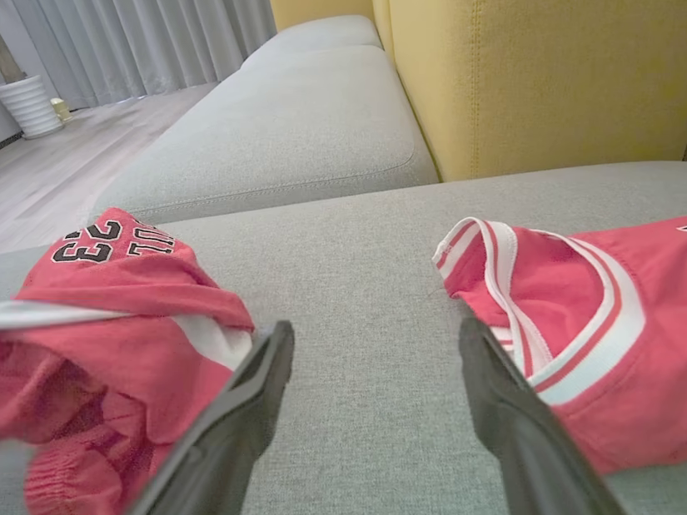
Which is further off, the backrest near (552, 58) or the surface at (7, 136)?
surface at (7, 136)
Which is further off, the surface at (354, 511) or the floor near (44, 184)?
floor near (44, 184)
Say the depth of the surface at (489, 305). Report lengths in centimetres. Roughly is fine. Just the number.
22
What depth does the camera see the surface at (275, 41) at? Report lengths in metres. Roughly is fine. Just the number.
2.11
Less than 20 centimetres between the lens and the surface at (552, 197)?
no
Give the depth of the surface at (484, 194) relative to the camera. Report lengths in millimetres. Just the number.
396
